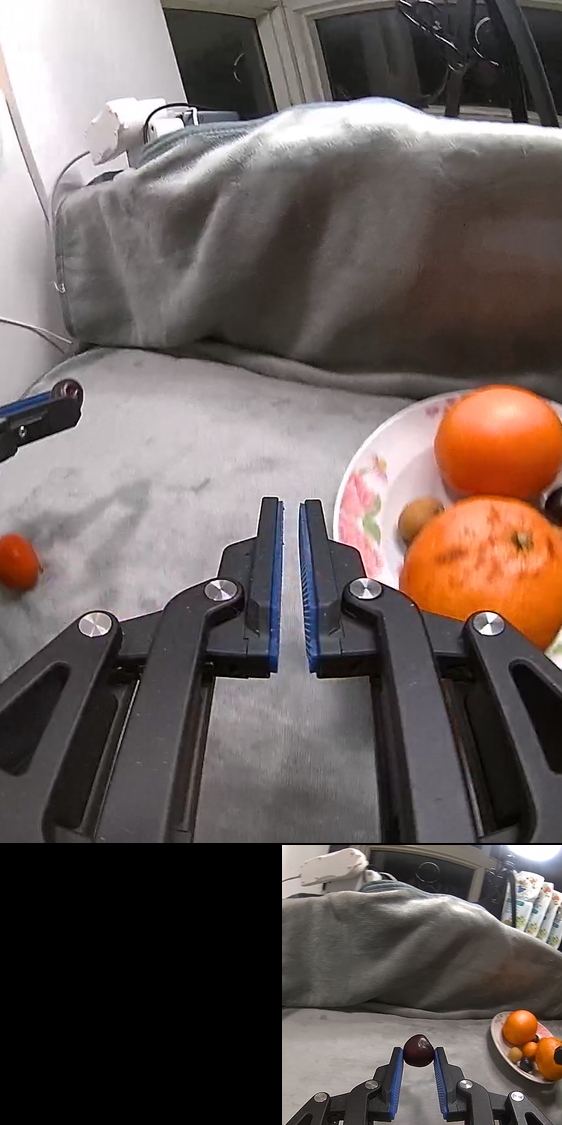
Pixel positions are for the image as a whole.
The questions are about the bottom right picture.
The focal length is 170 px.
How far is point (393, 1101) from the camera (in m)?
0.073
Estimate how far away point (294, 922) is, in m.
0.187
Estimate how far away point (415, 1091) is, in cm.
19.2
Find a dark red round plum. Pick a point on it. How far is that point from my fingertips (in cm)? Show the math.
Where the fingertips would meet: pixel (418, 1052), depth ≈ 13.1 cm
Dark red round plum: pixel (418, 1051), depth ≈ 11.5 cm
Ahead = object depth - fingertip depth = 11.5 - 13.1 = -1.6 cm
Right of the fingertips ≈ 0.0 cm
Down from the fingertips ≈ -0.5 cm
Total distance = √(ahead² + right² + down²) = √((-1.6)² + 0.0² + (-0.5)²) = 1.7 cm
